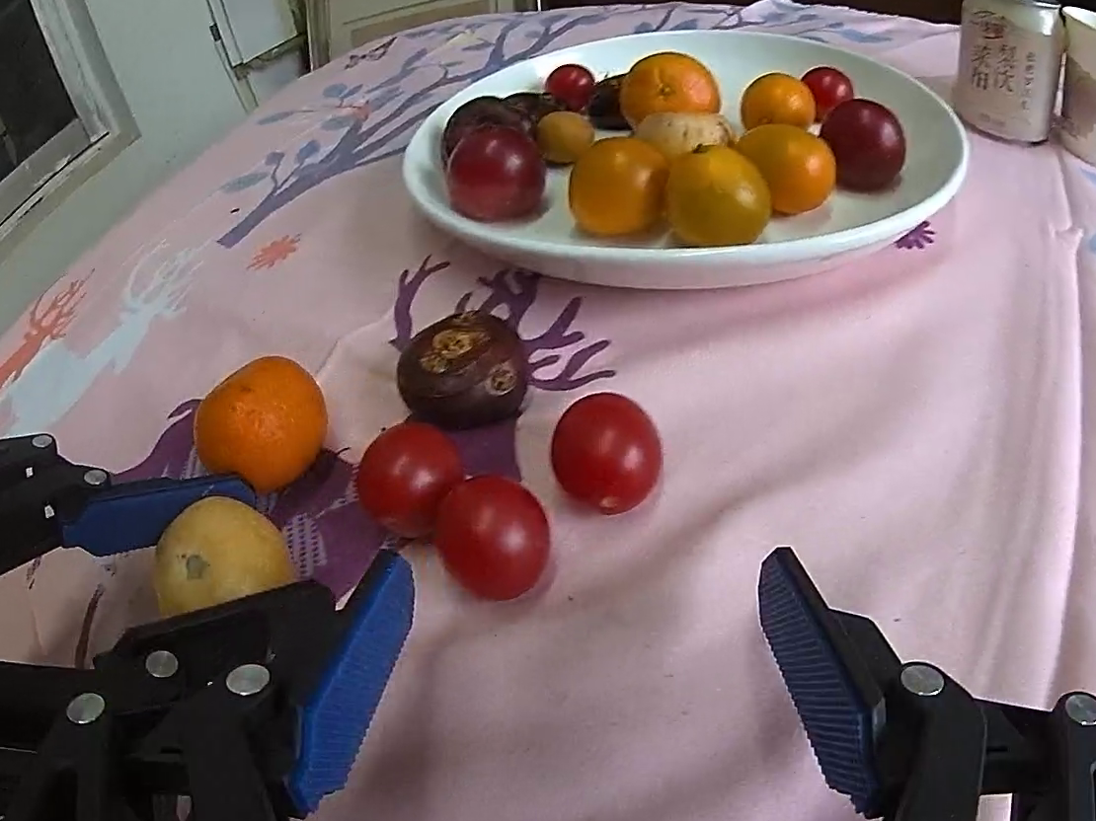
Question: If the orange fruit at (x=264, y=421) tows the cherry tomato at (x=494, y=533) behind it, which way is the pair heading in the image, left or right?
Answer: left

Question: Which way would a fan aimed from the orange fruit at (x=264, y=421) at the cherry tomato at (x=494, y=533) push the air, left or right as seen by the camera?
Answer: right

